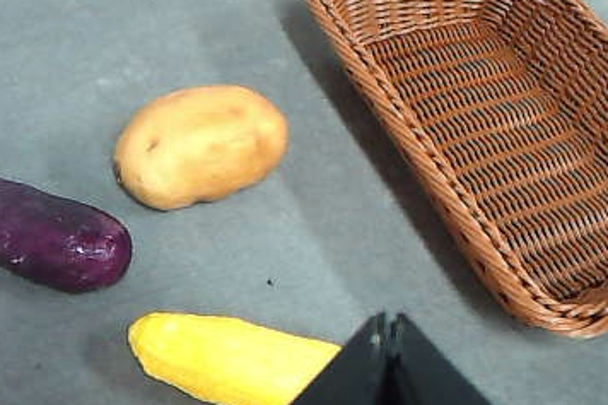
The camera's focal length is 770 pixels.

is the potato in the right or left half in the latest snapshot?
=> Left.
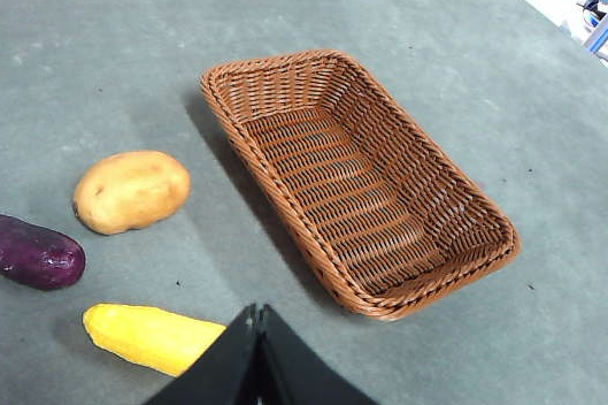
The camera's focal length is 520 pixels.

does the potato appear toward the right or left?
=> Left.
